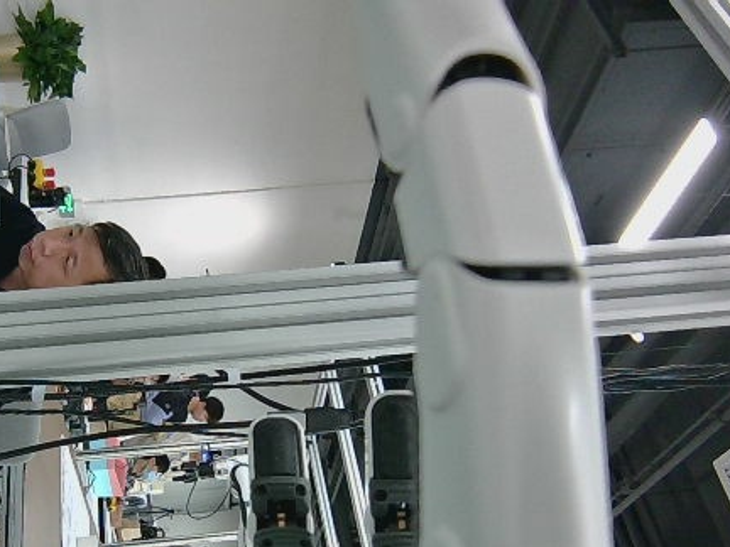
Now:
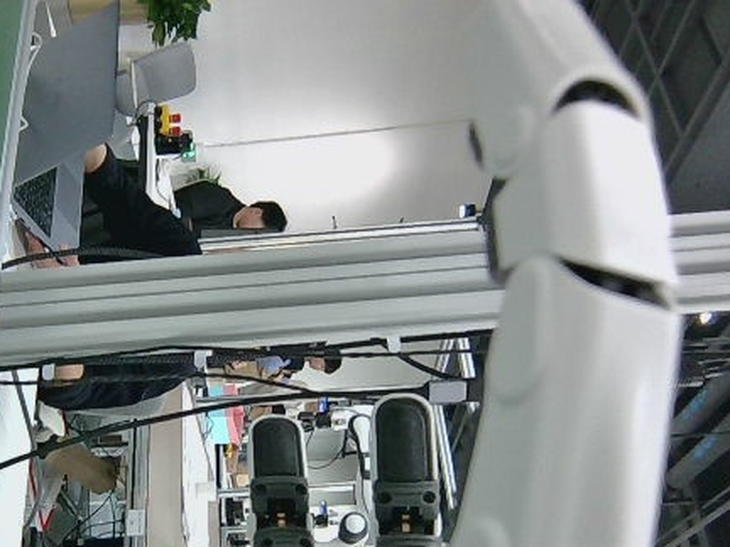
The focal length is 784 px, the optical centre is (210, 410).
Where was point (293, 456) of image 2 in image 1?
moved
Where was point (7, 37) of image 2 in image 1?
out of view
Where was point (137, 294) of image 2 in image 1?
out of view
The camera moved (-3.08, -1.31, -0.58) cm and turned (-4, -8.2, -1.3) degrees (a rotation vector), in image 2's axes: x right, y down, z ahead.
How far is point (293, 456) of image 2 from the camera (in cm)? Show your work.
Match in image 1: it moved, so can't triangulate
Depth: about 26.3 cm
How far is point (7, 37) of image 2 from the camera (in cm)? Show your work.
Match in image 1: out of view, so can't triangulate
Depth: about 43.4 cm
